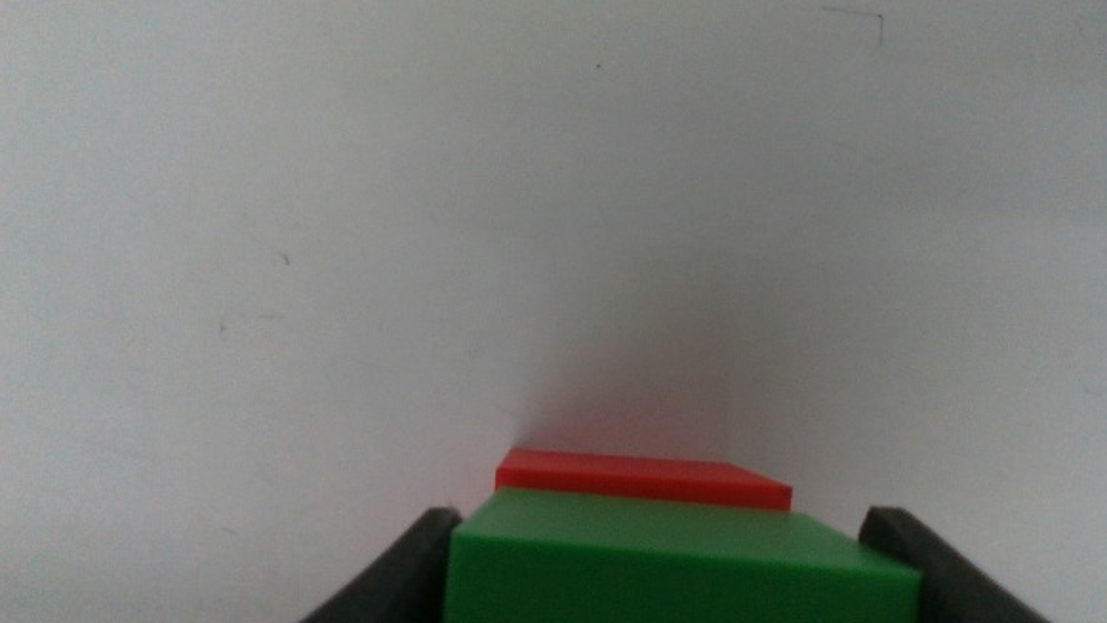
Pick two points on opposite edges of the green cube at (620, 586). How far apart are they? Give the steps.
Actual size ~ 5.4 cm
Opposite edges: (448, 586), (917, 586)
Apparent size = 917 - 448 = 469 px
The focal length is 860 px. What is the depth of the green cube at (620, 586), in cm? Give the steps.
Distance = focal length * actual size / apparent size = 860 * 5.4 / 469 = 9.9 cm
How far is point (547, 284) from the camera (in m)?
0.193
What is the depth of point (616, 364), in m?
0.194
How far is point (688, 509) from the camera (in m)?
0.168
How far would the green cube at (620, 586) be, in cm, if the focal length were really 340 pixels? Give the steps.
Distance = focal length * actual size / apparent size = 340 * 5.4 / 469 = 3.9 cm
